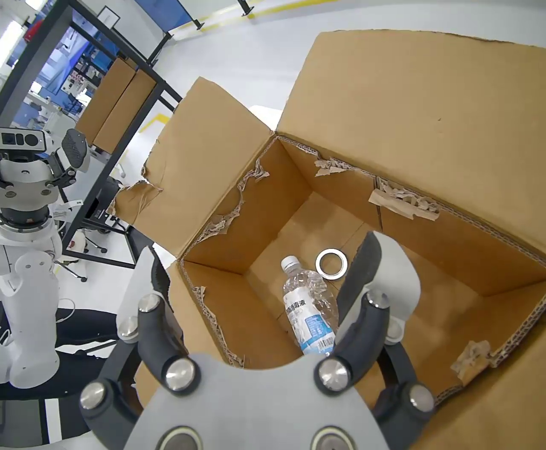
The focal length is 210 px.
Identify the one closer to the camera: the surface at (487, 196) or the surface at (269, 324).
the surface at (487, 196)

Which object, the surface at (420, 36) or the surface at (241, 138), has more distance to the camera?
the surface at (241, 138)

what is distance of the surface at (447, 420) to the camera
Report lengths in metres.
around 0.120 m

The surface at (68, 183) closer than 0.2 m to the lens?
nope

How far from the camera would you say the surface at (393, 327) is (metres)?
around 0.075 m

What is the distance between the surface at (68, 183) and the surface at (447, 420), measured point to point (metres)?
around 0.473 m

